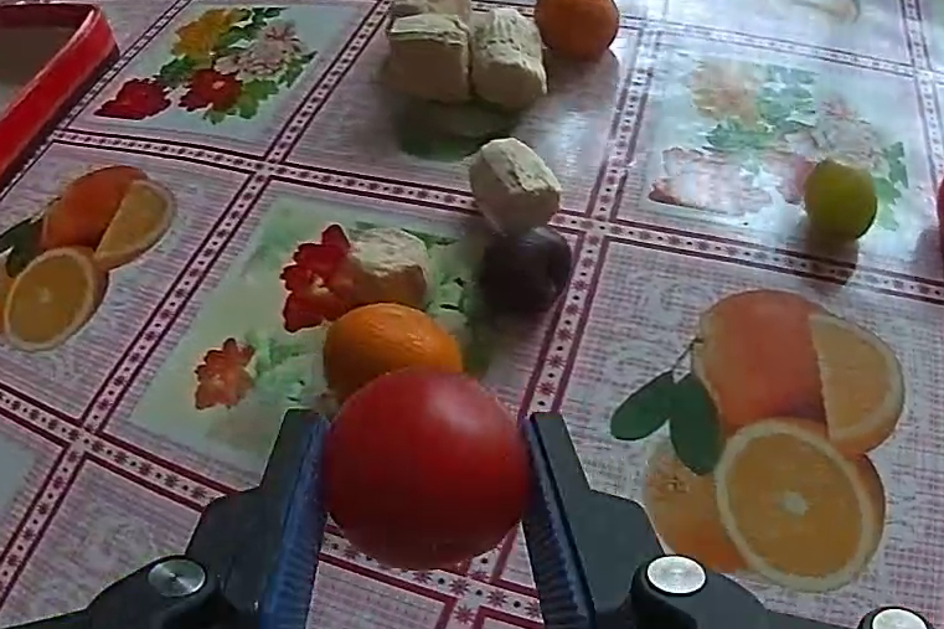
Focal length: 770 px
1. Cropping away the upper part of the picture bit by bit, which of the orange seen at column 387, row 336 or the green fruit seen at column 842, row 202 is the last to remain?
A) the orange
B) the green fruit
A)
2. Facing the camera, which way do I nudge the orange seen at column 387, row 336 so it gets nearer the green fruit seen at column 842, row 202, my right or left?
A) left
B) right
A)
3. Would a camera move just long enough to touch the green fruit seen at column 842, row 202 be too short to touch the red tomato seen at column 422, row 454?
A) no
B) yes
A)
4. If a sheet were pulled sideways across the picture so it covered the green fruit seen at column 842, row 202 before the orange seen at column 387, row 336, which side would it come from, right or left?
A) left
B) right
B)
